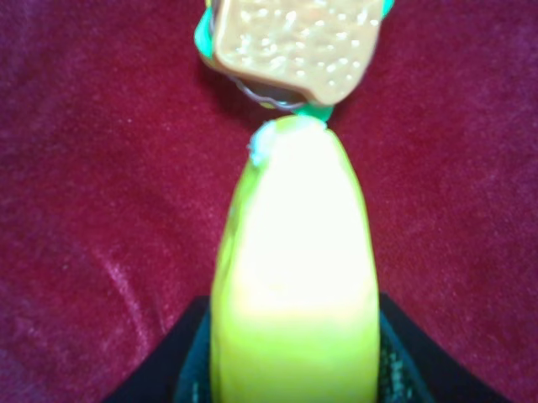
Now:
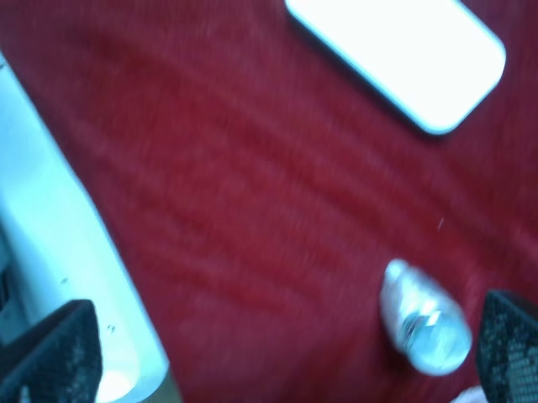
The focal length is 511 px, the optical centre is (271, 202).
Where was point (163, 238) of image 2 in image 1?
out of view
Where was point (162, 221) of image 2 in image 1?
out of view
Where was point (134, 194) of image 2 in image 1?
out of view
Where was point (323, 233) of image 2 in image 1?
out of view
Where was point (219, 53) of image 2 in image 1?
out of view
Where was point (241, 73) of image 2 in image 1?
out of view
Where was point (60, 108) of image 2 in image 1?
out of view
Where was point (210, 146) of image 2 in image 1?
out of view
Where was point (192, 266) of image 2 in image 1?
out of view
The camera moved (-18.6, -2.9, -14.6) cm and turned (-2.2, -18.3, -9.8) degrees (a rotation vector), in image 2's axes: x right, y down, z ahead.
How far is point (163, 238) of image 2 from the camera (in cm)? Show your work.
In image 1: out of view, so can't triangulate
Depth ≈ 35.3 cm
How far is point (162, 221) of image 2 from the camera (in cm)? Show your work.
In image 1: out of view, so can't triangulate
Depth ≈ 35.1 cm
